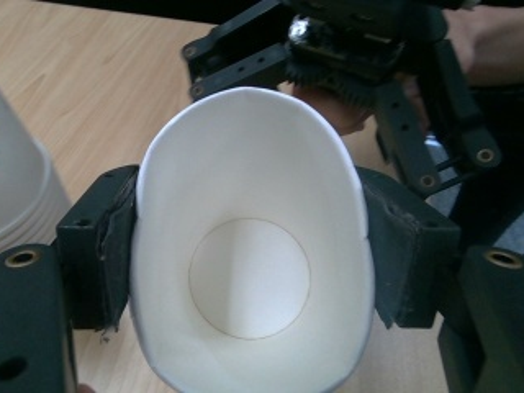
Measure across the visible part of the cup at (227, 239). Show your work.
Actual span ≈ 6.0 cm
Edge pixels: (135, 239), (365, 239)
Apparent span = 365 - 135 = 230 px
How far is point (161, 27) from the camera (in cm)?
44.4
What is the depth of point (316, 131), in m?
0.094
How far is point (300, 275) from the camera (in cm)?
12.5
